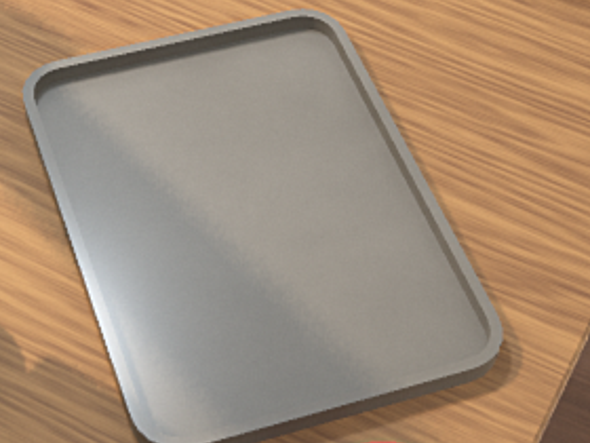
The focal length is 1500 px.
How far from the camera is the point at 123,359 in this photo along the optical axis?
2.658ft

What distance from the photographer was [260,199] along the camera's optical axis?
35.43 inches

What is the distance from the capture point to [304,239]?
0.883 metres

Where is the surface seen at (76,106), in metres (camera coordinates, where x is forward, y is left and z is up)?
(0.938, 0.137, 0.072)

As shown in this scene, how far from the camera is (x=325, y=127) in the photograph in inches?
36.96

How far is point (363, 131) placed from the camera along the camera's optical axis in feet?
3.079

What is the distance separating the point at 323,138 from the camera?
93.3cm

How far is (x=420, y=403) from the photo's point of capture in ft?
2.693

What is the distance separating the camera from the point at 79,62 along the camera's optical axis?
0.946 m

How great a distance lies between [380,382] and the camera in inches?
32.45
